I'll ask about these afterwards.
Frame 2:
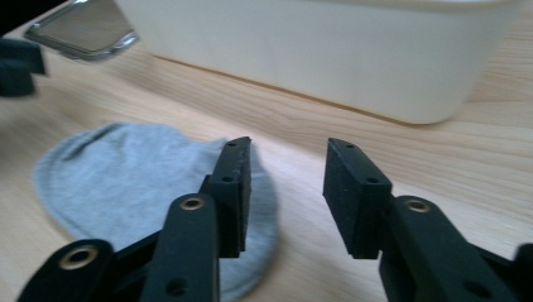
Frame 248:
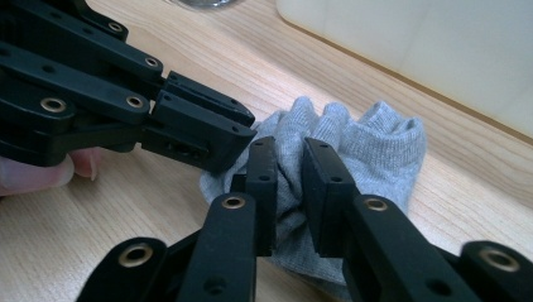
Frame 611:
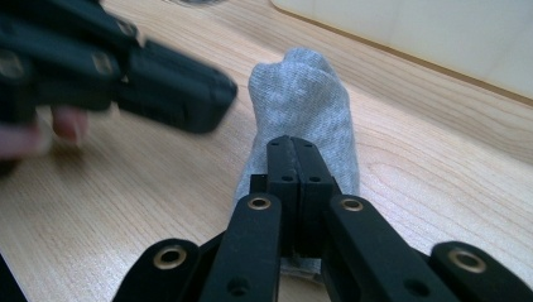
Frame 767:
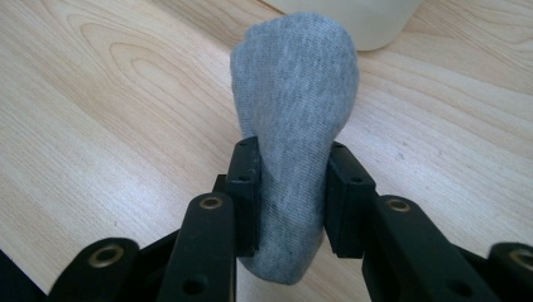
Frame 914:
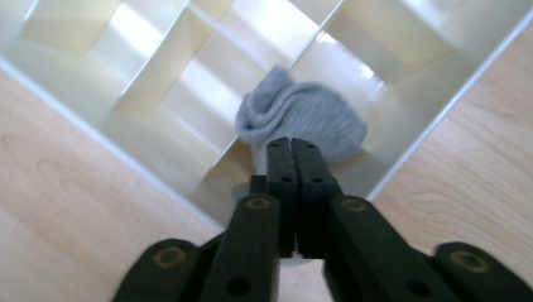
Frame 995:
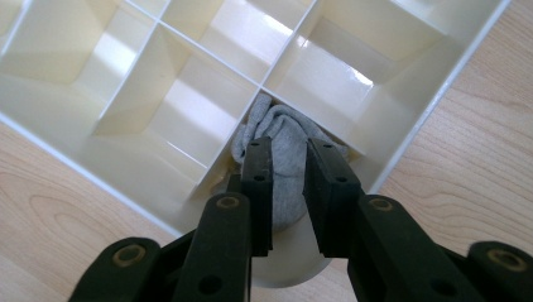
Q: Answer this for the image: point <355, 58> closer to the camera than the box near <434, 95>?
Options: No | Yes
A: No
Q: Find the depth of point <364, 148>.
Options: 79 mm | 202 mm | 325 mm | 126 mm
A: 126 mm
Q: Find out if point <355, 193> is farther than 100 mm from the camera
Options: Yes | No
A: No
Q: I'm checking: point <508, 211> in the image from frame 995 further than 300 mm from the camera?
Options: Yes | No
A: No
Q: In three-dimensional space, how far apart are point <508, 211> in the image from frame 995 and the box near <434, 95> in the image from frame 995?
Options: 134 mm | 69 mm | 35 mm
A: 134 mm
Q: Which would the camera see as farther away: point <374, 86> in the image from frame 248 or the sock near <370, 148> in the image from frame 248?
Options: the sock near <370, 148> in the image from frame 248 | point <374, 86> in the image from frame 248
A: point <374, 86> in the image from frame 248
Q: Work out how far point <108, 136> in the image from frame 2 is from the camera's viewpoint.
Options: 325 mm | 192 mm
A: 192 mm
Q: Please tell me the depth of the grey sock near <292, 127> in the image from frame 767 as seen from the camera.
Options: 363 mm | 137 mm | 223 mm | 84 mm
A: 84 mm
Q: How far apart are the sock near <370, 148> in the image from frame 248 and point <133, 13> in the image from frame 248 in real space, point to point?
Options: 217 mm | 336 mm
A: 217 mm
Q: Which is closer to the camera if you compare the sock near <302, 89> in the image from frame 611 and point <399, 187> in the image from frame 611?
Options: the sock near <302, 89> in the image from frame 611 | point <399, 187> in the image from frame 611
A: the sock near <302, 89> in the image from frame 611
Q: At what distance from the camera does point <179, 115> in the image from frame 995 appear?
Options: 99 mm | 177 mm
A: 177 mm
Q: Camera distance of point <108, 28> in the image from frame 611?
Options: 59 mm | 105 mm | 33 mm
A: 105 mm
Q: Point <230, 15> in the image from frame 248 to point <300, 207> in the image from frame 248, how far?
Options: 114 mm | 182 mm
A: 182 mm
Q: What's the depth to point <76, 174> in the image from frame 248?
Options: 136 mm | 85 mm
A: 136 mm
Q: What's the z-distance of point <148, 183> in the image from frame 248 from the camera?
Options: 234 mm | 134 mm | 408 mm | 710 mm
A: 134 mm
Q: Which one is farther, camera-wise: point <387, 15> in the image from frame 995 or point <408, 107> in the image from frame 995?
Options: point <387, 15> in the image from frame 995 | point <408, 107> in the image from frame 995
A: point <387, 15> in the image from frame 995
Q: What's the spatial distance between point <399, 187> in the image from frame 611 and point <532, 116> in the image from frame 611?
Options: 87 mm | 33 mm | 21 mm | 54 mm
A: 87 mm
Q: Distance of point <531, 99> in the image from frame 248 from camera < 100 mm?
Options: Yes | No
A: No
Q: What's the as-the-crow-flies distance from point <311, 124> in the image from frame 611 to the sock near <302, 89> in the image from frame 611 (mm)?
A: 13 mm
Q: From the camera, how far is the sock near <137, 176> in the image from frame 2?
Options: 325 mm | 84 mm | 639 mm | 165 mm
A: 165 mm
